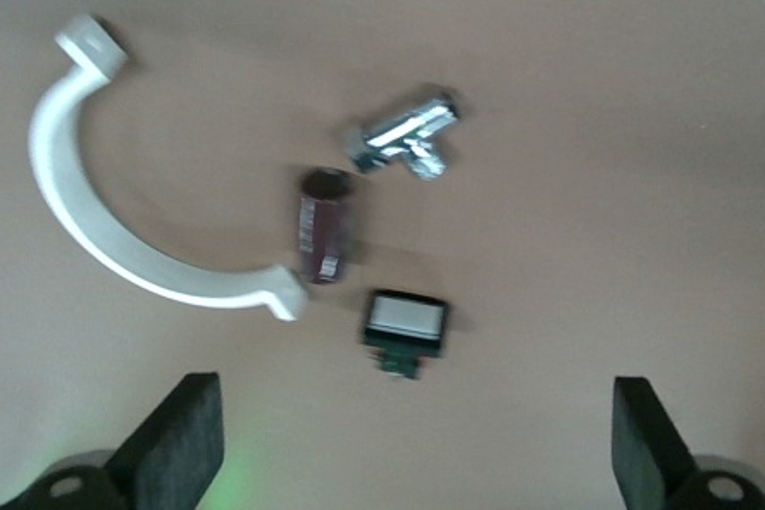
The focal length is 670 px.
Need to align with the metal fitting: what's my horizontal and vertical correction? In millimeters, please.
left 18 / up 59
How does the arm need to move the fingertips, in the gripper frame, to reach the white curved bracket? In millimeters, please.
left 210 / up 26 / forward 212
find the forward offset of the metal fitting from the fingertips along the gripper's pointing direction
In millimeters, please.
170
